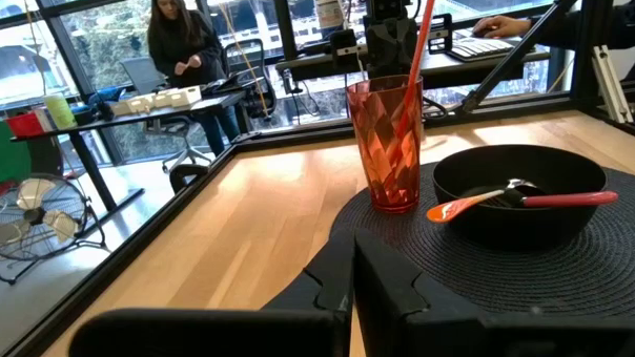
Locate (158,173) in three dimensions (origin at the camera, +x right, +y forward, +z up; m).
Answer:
(-1.737, 3.706, 0.049)

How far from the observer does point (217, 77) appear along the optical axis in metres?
2.754

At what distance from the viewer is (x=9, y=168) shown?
9.446 ft

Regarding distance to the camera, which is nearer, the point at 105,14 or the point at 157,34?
the point at 157,34

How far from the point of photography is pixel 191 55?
263.4cm

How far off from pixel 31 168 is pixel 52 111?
0.951 m

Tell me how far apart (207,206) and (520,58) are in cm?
68.6

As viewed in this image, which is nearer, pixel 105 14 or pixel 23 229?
pixel 23 229

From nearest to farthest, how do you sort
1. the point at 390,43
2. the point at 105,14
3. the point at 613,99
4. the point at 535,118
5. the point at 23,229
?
the point at 390,43, the point at 613,99, the point at 535,118, the point at 23,229, the point at 105,14

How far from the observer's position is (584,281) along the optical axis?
0.287 m

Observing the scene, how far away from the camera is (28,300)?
1.948 metres

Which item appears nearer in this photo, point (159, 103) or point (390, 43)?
point (390, 43)

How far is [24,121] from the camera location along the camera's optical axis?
231.1 centimetres

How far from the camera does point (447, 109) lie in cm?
77.9

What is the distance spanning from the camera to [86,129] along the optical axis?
2.285m

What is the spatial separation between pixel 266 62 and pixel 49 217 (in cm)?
221.3

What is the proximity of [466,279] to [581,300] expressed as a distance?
88 millimetres

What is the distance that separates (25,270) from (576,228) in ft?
9.715

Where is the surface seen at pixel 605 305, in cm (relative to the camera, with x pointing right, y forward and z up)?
(22.8, 26.3, -10.1)

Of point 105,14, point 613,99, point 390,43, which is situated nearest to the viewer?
point 390,43

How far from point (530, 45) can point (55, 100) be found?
109.66 inches

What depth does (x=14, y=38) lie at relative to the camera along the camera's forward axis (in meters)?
3.495

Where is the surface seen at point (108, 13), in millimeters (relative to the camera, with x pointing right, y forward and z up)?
(-2079, 3396, 1646)
